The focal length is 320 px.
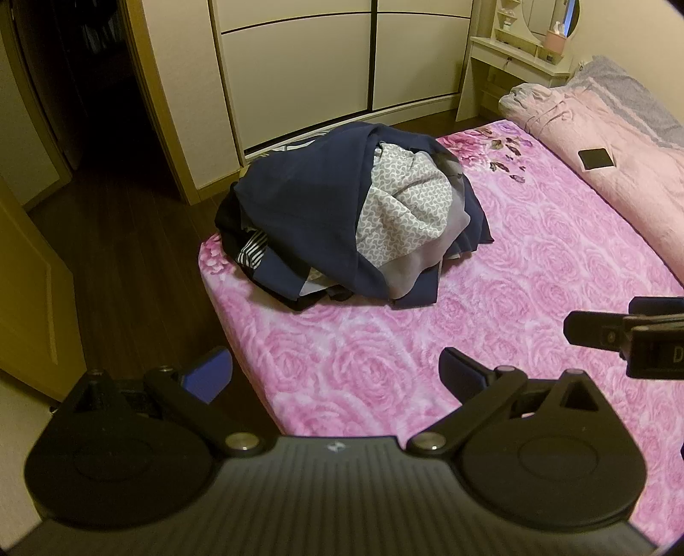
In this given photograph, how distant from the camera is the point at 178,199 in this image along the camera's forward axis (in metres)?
1.44

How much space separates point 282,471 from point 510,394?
65 mm

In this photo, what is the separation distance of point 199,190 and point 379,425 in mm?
1427

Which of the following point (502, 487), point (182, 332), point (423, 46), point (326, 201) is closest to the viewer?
point (502, 487)

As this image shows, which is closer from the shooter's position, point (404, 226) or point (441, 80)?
point (404, 226)

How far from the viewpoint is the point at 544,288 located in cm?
42.8

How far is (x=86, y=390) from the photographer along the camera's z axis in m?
0.07

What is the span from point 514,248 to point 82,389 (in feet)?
1.75

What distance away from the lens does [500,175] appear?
1.670ft

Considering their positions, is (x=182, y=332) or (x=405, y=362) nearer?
(x=405, y=362)

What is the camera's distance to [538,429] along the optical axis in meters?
0.06

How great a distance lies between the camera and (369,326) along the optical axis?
38.8cm

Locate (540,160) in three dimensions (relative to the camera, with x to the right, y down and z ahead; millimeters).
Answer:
(417, -256, 538)

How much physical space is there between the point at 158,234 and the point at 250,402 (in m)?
0.90

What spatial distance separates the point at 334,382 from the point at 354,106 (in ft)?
5.50

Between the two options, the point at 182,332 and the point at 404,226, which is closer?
the point at 404,226

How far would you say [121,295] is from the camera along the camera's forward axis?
1.11 metres

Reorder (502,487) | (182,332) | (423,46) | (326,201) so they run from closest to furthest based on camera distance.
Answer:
(502,487) → (326,201) → (182,332) → (423,46)

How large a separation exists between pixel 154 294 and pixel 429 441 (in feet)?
4.31

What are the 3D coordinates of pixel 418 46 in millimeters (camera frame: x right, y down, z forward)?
(455, -1391, 1461)

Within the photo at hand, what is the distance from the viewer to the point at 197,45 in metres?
0.88

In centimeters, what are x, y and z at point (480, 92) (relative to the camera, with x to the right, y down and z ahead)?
(98.5, -134.5, 180.5)

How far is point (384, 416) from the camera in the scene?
0.33 meters
